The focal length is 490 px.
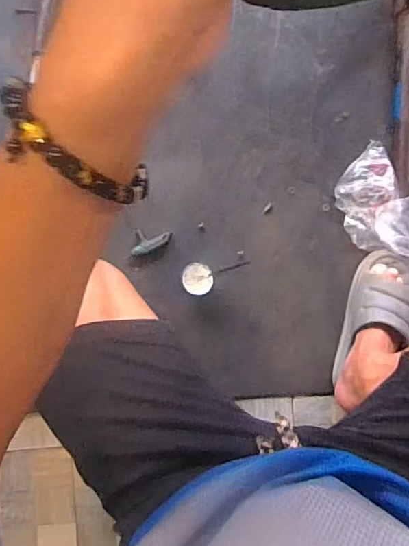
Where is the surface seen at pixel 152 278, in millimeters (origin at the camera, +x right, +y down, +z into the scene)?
(-92, 9, 863)

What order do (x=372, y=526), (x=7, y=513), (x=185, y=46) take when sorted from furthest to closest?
(x=7, y=513) → (x=372, y=526) → (x=185, y=46)

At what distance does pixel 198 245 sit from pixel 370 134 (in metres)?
0.391

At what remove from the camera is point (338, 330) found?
0.882 meters

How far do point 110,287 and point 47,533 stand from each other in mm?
531

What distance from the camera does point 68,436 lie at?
0.579m

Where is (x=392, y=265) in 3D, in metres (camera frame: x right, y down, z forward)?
(0.337, -0.014, 0.876)

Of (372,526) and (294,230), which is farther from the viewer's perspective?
(294,230)

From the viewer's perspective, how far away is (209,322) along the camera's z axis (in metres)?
0.873

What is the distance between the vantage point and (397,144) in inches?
35.00

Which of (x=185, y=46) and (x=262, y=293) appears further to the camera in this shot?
(x=262, y=293)

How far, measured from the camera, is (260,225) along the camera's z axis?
2.890 ft

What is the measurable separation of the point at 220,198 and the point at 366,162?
26.6 cm

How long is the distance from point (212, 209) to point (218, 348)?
249mm

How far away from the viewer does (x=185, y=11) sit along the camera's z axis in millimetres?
150

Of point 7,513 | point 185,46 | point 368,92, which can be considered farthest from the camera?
point 368,92

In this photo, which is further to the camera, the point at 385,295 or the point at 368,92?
the point at 368,92

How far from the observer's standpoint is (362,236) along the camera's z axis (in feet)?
2.888

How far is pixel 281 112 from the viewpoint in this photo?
90.2 centimetres

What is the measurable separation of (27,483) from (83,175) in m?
0.833

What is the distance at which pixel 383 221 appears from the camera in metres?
0.863

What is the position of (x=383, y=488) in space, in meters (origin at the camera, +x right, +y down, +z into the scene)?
(0.164, 0.197, 0.444)

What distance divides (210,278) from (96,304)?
0.956 feet
